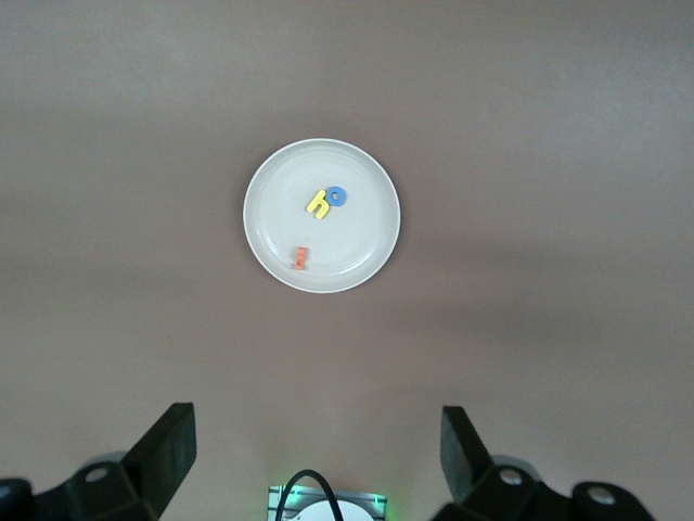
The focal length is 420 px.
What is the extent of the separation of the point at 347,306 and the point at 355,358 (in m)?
0.083

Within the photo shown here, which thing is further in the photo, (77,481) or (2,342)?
(2,342)

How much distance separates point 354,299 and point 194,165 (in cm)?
27.5

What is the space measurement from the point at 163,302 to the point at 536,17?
60.2cm

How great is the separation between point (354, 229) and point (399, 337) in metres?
0.172

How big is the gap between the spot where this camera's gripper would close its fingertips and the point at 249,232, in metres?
0.405

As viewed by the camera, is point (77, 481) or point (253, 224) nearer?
point (77, 481)

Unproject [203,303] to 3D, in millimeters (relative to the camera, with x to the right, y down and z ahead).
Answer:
(-207, 58, 592)

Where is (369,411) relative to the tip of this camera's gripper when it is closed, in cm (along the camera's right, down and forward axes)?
(4.1, 16.9, 47.6)

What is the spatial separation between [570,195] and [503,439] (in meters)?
0.382

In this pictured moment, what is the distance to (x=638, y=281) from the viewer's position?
58.1 centimetres

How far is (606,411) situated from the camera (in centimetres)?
63.8

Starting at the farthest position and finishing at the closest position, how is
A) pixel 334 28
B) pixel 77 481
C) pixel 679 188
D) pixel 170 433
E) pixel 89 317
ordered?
pixel 89 317, pixel 679 188, pixel 334 28, pixel 170 433, pixel 77 481

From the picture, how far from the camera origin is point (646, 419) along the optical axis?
64.2 centimetres

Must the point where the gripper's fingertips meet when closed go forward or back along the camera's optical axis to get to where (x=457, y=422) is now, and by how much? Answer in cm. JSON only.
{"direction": "back", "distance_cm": 3.2}

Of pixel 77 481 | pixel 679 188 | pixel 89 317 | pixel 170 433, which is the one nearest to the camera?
pixel 77 481

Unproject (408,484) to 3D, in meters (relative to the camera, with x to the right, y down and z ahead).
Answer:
(0.095, 0.362, 0.679)

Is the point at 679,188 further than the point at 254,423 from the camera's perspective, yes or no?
No

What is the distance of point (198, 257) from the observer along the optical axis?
0.573 metres

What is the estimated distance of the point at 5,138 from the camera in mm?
527

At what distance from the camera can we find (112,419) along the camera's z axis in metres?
0.646

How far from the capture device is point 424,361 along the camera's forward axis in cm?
61.6

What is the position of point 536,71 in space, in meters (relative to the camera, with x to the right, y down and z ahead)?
(0.226, -0.232, 0.504)

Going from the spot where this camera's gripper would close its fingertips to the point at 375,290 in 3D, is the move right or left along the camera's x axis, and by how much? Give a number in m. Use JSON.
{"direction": "right", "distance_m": 0.047}

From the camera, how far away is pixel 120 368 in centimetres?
62.1

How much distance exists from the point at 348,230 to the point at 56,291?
1.382ft

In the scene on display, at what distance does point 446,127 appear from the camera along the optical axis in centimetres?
52.3
